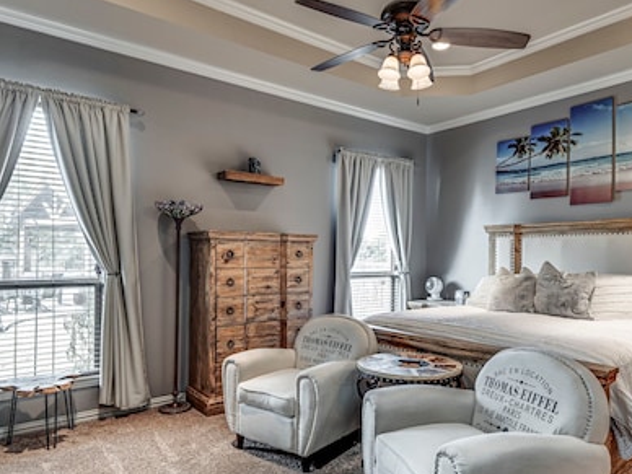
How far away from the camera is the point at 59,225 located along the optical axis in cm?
377

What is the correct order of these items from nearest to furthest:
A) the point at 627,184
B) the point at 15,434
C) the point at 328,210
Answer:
1. the point at 15,434
2. the point at 627,184
3. the point at 328,210

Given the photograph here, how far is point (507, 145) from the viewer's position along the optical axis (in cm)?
519

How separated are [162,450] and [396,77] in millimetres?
2819

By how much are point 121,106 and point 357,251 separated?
8.88 ft

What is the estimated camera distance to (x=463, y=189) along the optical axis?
5.69 metres

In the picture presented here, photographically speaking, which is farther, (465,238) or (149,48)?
(465,238)

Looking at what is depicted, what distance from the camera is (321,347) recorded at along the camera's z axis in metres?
3.34

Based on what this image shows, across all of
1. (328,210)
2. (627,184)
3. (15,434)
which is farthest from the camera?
(328,210)

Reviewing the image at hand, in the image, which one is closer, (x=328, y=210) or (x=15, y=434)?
(x=15, y=434)

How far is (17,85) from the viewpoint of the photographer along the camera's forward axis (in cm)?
351

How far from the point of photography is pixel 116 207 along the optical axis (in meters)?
3.84

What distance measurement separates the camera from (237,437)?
3.21 metres

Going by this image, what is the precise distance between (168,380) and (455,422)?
2654mm

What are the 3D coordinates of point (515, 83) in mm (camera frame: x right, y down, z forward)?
(1927, -1467, 4520)

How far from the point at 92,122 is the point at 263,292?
1.86 meters

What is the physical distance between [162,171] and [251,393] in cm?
209

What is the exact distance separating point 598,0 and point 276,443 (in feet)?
12.8

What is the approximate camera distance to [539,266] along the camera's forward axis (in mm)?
4714

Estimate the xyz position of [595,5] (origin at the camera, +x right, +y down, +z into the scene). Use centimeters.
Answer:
(214, -177, 358)

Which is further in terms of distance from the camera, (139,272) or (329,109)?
(329,109)

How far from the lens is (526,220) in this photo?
16.3ft

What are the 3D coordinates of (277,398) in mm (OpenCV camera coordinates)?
(-226, 988, 2907)
